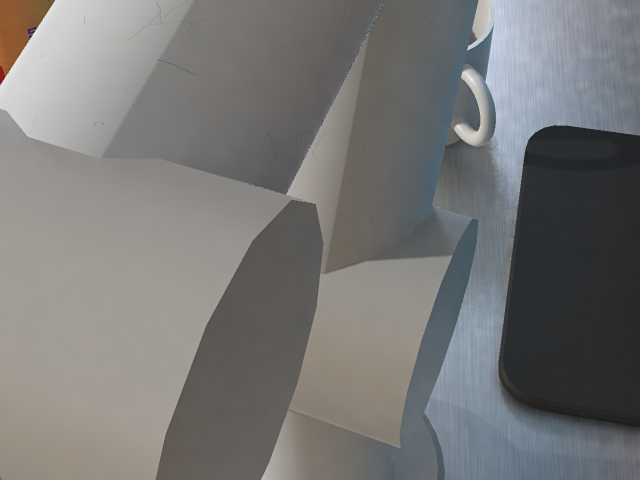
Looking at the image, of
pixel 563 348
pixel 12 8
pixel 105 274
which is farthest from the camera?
pixel 12 8

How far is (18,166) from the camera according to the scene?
0.268 metres

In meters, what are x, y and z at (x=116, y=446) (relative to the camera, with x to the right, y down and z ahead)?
(-0.040, 0.041, 0.243)

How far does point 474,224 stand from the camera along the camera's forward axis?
1.690 ft

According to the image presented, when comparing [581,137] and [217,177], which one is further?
[581,137]

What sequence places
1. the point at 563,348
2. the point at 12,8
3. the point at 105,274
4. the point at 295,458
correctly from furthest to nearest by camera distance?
the point at 12,8, the point at 563,348, the point at 295,458, the point at 105,274

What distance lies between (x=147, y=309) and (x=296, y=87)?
0.283 ft

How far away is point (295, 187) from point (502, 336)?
1.013ft

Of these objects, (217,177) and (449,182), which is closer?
(217,177)

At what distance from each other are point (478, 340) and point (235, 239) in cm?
50.9

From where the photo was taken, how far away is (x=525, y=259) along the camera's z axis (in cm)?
77.1

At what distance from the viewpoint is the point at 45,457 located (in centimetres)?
24.8

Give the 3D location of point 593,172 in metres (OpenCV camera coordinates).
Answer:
(0.181, -0.045, 0.813)

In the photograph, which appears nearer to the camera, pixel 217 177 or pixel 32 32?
pixel 217 177

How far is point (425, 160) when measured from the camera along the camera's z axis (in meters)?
0.467

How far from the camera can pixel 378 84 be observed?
44.0 centimetres

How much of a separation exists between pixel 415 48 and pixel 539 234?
0.369 meters

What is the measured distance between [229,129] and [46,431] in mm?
86

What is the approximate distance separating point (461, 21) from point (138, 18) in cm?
18.0

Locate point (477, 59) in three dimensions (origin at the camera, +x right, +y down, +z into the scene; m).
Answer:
(0.101, -0.116, 0.789)

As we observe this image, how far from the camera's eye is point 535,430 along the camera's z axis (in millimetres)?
710

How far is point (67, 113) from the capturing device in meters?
0.283

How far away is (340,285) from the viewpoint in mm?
476
